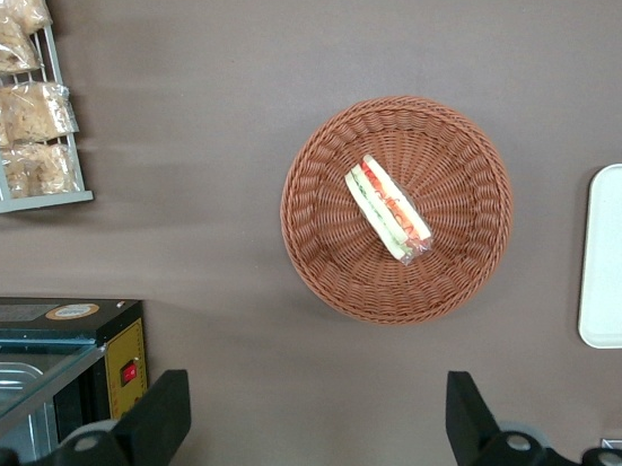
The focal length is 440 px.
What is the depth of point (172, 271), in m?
0.632
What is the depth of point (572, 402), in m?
0.660
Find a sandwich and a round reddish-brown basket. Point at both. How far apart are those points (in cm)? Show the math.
Sandwich: pixel (387, 211), depth ≈ 51.3 cm
Round reddish-brown basket: pixel (329, 265), depth ≈ 60.5 cm
Gap across the image ≈ 10.1 cm
Depth gap = 60.5 − 51.3 = 9.2 cm
Distance = √(gap across the image² + depth gap²) = √(10.1² + 9.2²) = 13.7 cm
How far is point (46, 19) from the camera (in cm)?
55.1
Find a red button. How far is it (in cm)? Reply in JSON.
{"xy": [129, 374], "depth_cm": 59.3}
